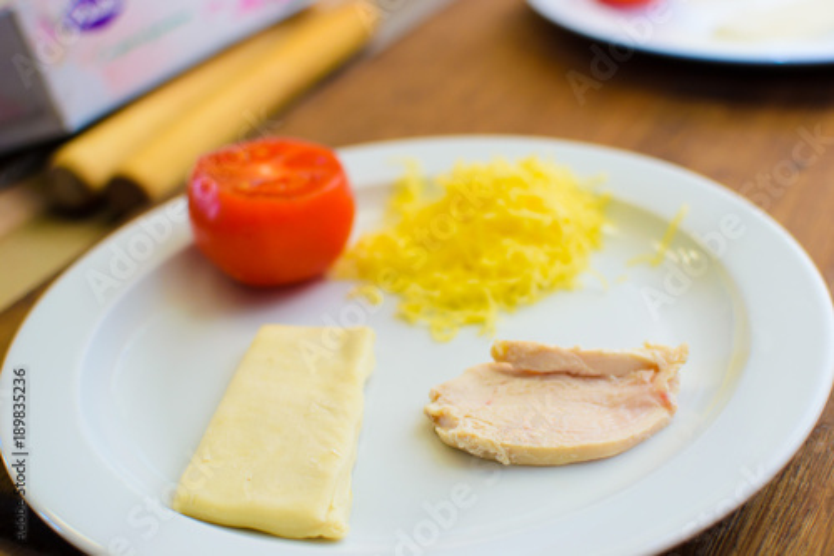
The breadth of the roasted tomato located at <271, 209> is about two inches.
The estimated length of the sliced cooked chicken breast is three inches.
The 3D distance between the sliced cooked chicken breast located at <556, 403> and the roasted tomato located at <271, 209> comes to five inches.
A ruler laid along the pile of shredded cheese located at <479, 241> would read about four inches.
